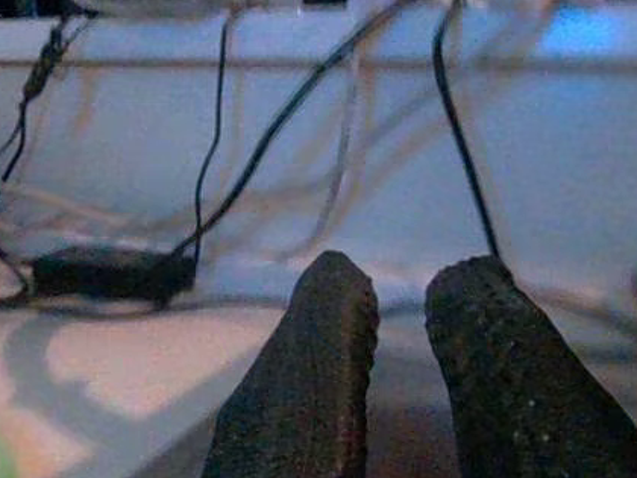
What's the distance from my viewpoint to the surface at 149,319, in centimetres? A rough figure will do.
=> About 48 centimetres from the camera.
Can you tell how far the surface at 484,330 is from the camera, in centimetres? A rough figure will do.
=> It's 8 centimetres away.
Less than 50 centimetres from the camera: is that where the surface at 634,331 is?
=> yes
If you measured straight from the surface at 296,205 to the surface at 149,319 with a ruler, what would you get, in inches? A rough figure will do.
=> That's roughly 6 inches.
